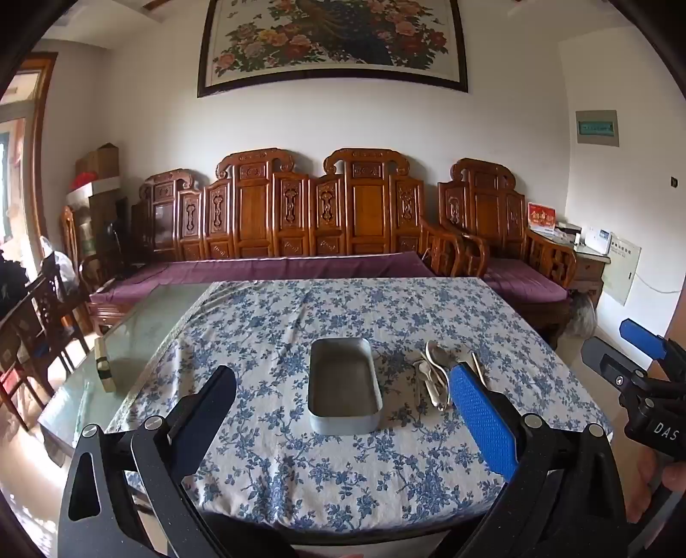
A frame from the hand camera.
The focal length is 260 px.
(1) Does the surface at <145, 256> lie farther from the camera than the surface at <125, 301>? Return a boolean.
Solution: True
(2) Camera distance of the surface at <376, 235>? Answer in cm.
Solution: Around 154 cm
(3) distance the surface at <130, 238> and the surface at <323, 477>
Answer in cm.
Solution: Around 205 cm
(4) the depth at the surface at <260, 392>? Answer in cm.
Solution: Around 48 cm
(5) For this image, is the camera closer to the surface at <323, 477> or not, when compared with the surface at <442, 127>? Return a boolean.
Solution: True
(6) Roughly how far is the surface at <145, 256> from the surface at <442, 127> in the actual scene? Answer in cm.
Solution: Around 223 cm
(7) Kindly provide the distance between the surface at <376, 235> and the surface at <260, 392>. Answer in cm.
Solution: Around 124 cm
